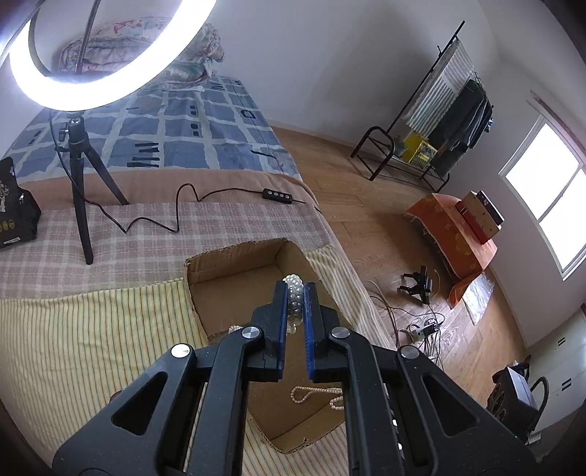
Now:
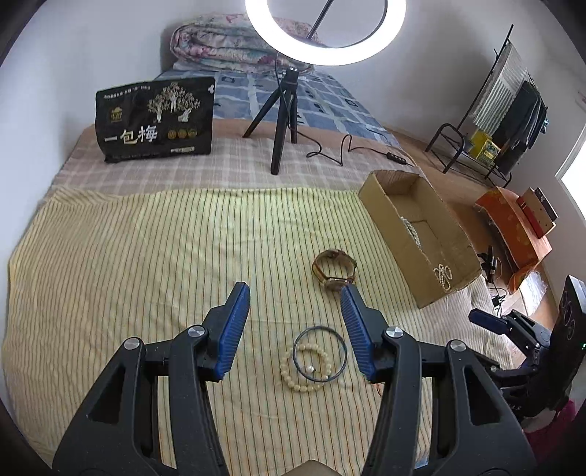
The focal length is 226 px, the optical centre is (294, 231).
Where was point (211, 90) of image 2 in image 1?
[12, 172]
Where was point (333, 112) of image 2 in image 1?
[212, 133]
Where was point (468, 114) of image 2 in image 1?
[401, 115]
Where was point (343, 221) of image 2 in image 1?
[152, 337]
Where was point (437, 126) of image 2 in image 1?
[364, 129]
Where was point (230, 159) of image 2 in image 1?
[48, 246]
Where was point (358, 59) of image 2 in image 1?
[146, 78]
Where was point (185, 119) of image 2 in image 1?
[3, 209]
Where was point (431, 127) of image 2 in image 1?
[359, 130]
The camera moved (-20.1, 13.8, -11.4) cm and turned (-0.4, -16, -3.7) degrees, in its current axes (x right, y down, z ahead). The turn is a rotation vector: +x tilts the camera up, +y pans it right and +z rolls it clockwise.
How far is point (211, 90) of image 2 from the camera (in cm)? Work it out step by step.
Same point in image 1: (12, 172)
Lens distortion: too large to triangulate
Depth ≈ 31.7 cm
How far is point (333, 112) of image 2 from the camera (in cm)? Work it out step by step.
Same point in image 1: (212, 133)
Lens distortion: too large to triangulate
Depth ≈ 75.7 cm
